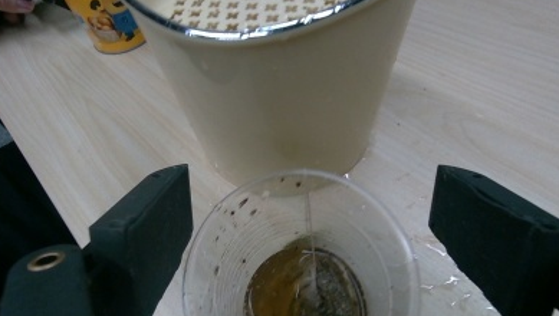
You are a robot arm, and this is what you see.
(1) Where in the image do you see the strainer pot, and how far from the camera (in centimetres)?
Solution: 280,79, 12.7 centimetres
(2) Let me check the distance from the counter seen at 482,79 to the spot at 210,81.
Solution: Roughly 24.7 centimetres in a straight line.
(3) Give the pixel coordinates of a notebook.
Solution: I don't see the notebook anywhere in the frame.
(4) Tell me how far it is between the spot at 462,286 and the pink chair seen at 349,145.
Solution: The camera can't see the pink chair from here.
